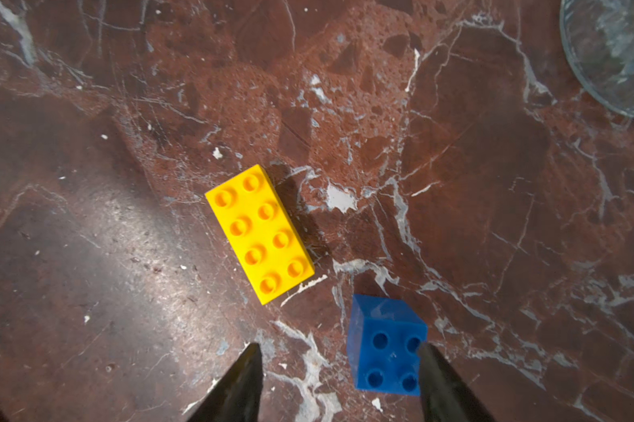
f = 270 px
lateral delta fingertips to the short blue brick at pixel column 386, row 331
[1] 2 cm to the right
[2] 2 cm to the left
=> 1
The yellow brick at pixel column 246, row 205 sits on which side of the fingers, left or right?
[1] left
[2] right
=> 1
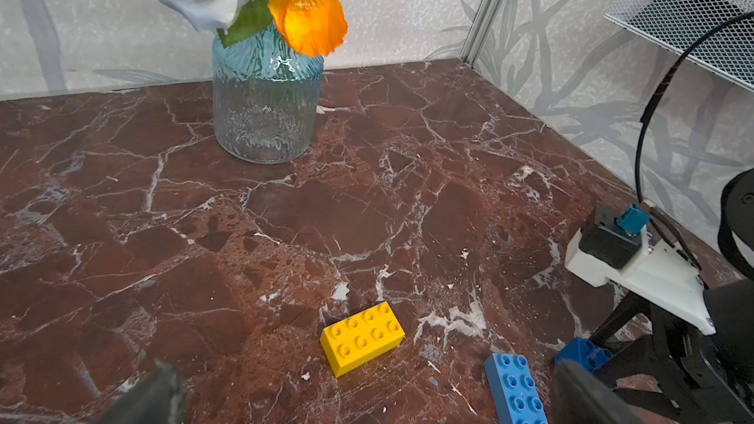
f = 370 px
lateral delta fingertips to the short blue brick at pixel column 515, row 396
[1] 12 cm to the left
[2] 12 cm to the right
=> 2
